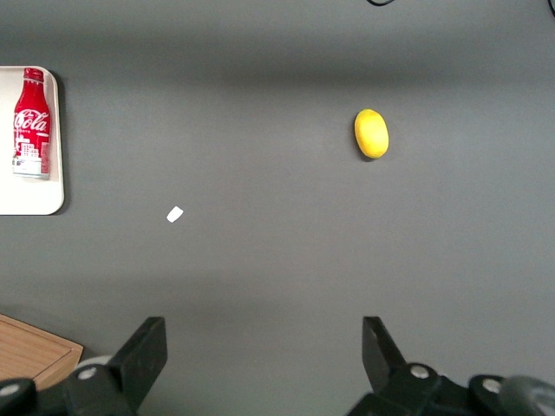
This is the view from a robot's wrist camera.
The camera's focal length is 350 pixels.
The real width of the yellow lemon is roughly 0.05 m.
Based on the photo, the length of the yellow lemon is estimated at 0.07 m.
